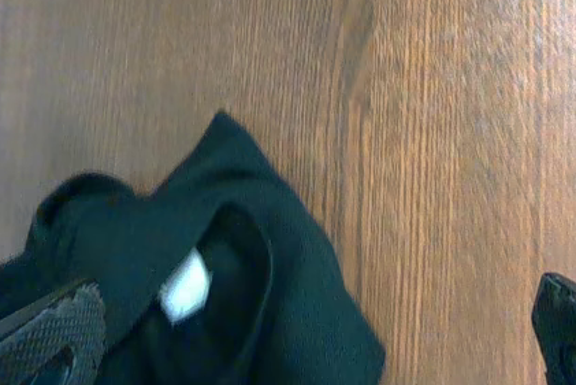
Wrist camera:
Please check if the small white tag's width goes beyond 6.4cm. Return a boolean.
False

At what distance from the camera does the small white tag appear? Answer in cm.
18.7cm

